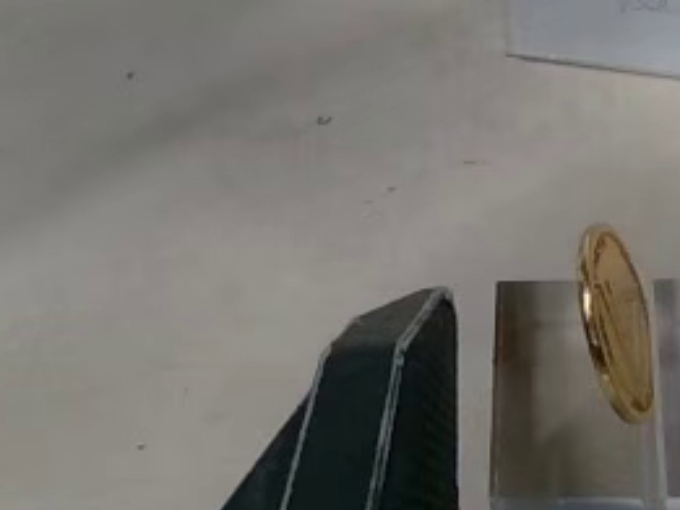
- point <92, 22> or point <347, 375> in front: point <347, 375>
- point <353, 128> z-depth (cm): 16.7
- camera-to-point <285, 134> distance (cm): 16.8
